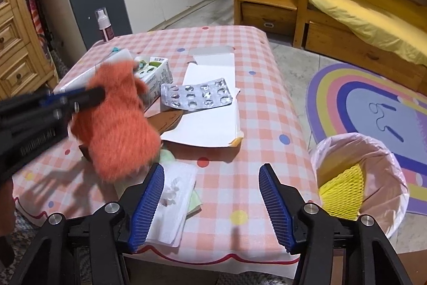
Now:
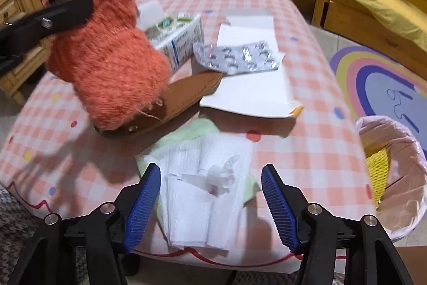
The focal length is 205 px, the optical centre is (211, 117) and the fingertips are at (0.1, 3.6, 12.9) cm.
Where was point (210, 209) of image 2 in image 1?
[162, 216]
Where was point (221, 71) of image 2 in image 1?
[181, 109]
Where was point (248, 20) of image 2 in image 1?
[212, 58]
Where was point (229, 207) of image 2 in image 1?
[175, 215]
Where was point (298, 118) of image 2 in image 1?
[241, 146]
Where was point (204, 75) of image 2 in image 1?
[168, 113]
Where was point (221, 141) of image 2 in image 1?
[173, 167]
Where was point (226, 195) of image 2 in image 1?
[173, 206]
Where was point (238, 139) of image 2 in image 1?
[187, 165]
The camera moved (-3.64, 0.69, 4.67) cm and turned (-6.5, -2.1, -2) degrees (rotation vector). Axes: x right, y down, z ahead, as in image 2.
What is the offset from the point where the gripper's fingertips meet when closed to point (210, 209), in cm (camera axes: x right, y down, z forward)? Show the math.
Match in image 1: (162, 216)
Lens distortion: too large to triangulate
Depth ≈ 11.3 cm
Right of the camera ≈ 0.0 cm
Down from the camera ≈ 5.4 cm
Offset = (right, down, depth) − fingertips = (0.0, 5.4, 11.3) − (0.1, 3.6, 12.9) = (-0.1, 1.8, -1.6) cm
Between the fingers? maybe
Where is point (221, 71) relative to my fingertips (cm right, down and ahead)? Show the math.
Match in image 1: (181, 109)
Lens distortion: small
With the camera's turn undone = (181, 109) rotated by (6.5, 2.1, 2) degrees = (189, 85)
Parallax in x = 189 − 221 = -32 px
Pixels from centre = 189 − 211 = -22 px
Depth = (focal length × move right − pixels from centre × move ahead) ÷ parallax = (205 × (-3.64) − (-22) × 4.67) ÷ (-32) = (-746.2 − (-102.74)) ÷ (-32) = -643.46 ÷ (-32) = 20.1 cm
Right of the camera = (x − centre x) × depth ÷ focal length = (221 − 211) × 20.1 ÷ 205 = 1.0 cm
Down from the camera = (y − centre y) × depth ÷ focal length = (71 − 117) × 20.1 ÷ 205 = -4.5 cm
Offset = (right, down, depth) − fingertips = (1.0, -4.5, 20.1) − (0.1, 3.6, 12.9) = (0.9, -8.1, 7.2) cm
Between the fingers? no
